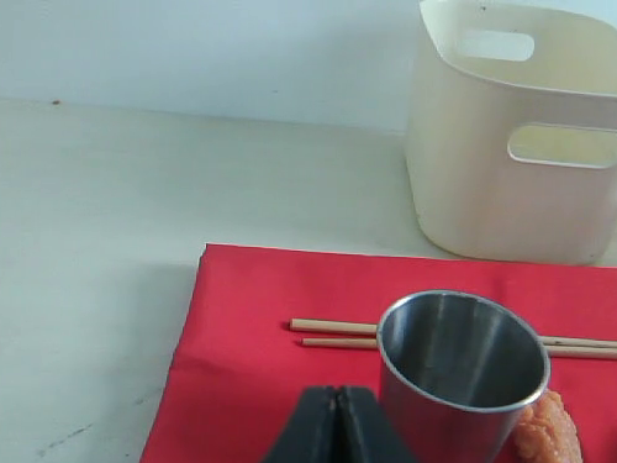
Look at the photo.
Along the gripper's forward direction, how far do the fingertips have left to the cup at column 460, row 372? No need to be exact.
18 centimetres.
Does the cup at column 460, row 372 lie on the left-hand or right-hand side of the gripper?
Right.
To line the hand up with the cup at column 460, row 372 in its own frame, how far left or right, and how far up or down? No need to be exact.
Right: 6 centimetres / down: 9 centimetres.
